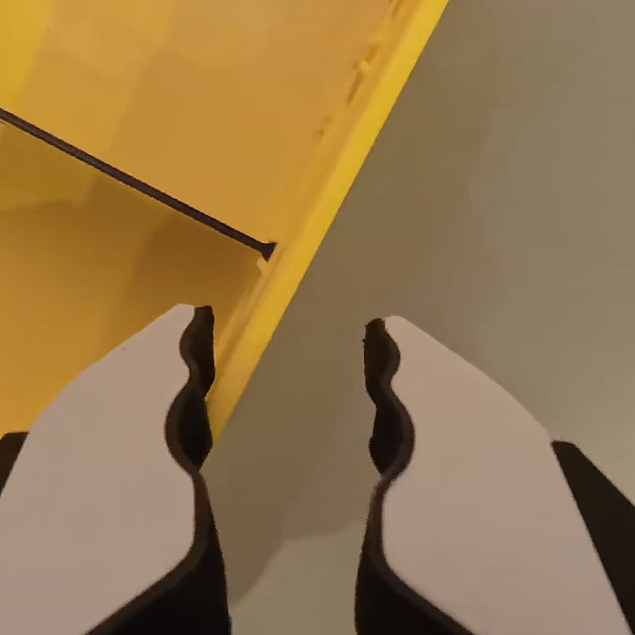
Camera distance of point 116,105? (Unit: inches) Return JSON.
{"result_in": 8.2}
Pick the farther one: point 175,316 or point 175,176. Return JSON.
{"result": "point 175,176"}
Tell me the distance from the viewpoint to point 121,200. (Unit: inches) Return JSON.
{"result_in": 8.3}
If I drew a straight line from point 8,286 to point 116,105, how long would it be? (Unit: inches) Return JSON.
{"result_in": 2.8}
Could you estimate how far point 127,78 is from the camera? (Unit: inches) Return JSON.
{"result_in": 8.2}
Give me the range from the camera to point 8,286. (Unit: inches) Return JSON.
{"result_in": 8.3}
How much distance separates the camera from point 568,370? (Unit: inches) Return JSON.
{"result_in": 8.7}
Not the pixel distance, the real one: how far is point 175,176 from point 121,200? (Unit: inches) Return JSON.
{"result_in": 0.8}
